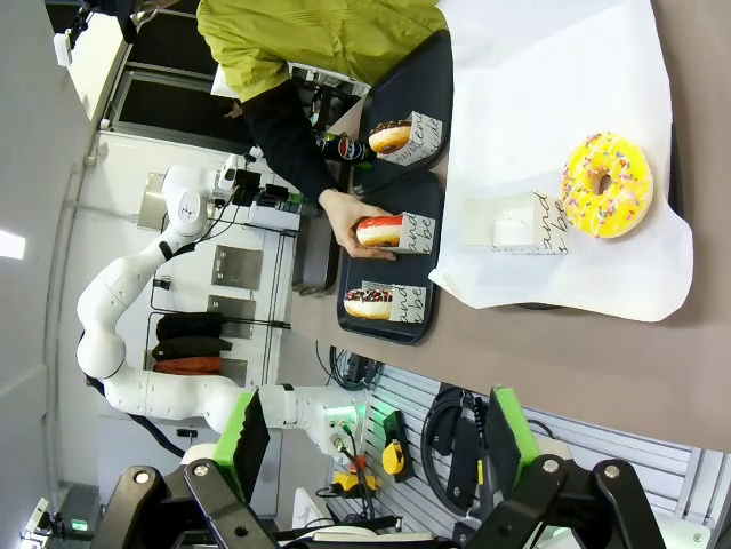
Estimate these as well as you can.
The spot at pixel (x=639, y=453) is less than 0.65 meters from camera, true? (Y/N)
Y.
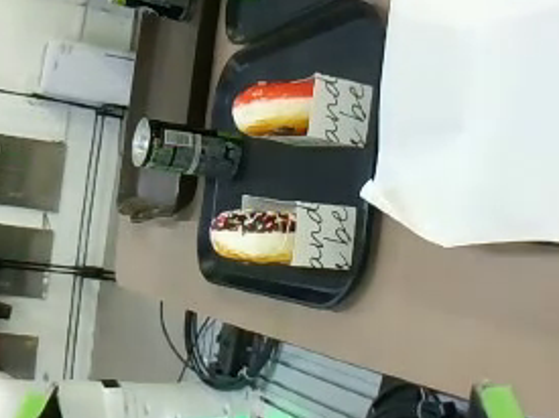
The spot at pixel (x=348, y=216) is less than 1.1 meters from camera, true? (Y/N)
Y.
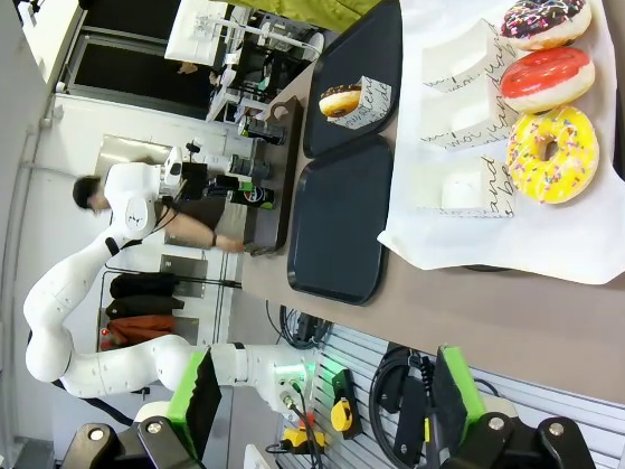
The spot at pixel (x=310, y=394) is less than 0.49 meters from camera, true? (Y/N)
N.
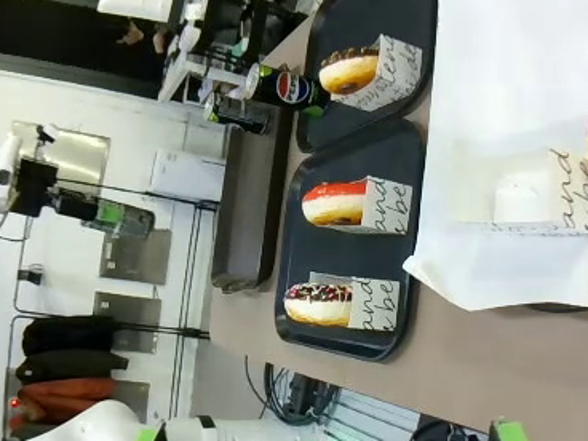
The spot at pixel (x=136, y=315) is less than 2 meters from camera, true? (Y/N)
N.
